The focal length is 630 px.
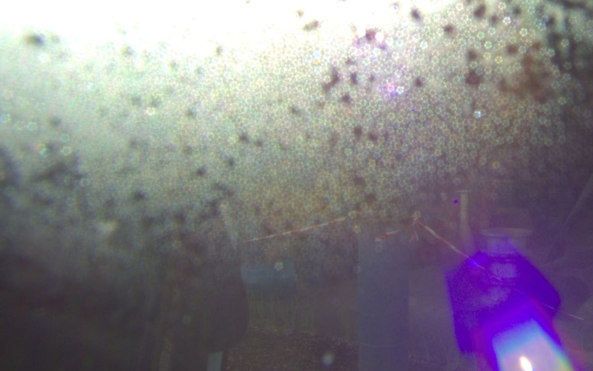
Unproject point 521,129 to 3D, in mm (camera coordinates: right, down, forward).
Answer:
(7043, -1650, 18695)

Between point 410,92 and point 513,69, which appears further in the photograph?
point 410,92

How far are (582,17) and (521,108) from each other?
17.8ft

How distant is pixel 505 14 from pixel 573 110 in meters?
5.05

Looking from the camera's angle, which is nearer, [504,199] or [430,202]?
[430,202]

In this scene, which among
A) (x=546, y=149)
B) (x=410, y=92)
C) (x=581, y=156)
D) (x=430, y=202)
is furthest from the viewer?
(x=410, y=92)

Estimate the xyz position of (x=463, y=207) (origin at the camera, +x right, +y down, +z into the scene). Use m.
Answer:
(2.68, 0.36, 9.78)

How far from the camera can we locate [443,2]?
13.9 meters

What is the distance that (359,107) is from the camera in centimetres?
1623

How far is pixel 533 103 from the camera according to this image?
60.3ft

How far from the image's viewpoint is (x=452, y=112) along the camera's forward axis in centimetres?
2049

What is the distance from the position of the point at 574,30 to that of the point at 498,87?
4.76m

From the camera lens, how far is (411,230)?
315 inches

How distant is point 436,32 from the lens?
16320 millimetres

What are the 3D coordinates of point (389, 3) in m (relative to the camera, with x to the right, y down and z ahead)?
(2.20, -4.12, 14.39)

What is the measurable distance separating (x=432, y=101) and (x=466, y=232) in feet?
44.0

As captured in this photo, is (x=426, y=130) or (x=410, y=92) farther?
(x=410, y=92)

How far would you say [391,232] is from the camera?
25.8 ft

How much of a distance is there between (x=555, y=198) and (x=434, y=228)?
563 cm

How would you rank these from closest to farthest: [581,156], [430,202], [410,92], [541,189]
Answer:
[430,202] < [541,189] < [581,156] < [410,92]

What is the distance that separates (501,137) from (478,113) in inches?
45.7

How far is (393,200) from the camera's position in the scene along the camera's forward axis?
8520 millimetres

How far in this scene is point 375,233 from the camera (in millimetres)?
7645
